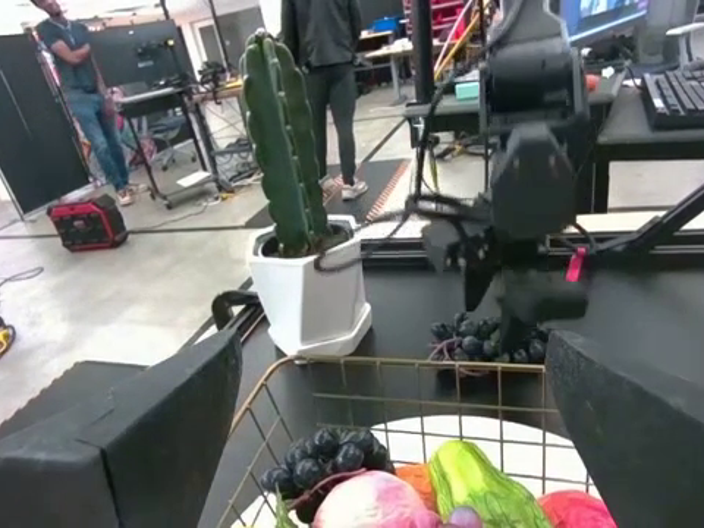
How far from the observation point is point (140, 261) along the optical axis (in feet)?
11.143

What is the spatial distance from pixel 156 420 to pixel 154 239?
3995 mm

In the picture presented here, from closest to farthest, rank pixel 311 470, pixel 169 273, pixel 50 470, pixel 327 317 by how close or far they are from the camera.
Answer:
pixel 50 470
pixel 311 470
pixel 327 317
pixel 169 273

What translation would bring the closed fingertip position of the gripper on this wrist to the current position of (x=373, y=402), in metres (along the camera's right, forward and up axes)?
(0.012, 0.383, -0.124)

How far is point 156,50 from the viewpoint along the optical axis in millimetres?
4102

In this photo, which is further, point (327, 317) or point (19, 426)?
point (19, 426)

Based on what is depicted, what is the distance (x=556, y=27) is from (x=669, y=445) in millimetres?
397

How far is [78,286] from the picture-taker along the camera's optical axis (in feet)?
10.499

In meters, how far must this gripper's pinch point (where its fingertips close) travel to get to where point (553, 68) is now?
0.340

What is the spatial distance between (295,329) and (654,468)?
48.7cm

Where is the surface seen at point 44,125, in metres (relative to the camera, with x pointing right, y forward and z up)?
(-3.128, 4.812, 1.411)

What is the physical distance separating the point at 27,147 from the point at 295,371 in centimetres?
533.2

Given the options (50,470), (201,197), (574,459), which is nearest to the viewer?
(50,470)

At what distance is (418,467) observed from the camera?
35.1cm

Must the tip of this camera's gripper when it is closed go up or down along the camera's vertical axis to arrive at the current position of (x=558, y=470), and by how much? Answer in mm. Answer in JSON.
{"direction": "down", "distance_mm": 147}

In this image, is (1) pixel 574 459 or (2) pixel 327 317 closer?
(1) pixel 574 459

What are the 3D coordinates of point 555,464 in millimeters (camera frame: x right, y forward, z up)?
(166, 384, -164)

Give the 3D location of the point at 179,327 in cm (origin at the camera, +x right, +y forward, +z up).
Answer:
(-89.9, 247.2, -33.3)

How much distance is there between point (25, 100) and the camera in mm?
4635

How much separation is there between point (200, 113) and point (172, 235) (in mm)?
1491

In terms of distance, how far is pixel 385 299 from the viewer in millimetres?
665

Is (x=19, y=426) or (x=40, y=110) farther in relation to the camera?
(x=40, y=110)

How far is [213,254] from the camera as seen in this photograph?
325.6 centimetres

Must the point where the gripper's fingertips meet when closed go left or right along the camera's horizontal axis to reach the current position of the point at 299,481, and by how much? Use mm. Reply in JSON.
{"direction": "left", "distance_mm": 47}

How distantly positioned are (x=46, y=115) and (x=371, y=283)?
17.713ft

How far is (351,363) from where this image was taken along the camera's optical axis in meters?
0.547

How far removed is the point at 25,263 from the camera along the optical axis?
3.812 meters
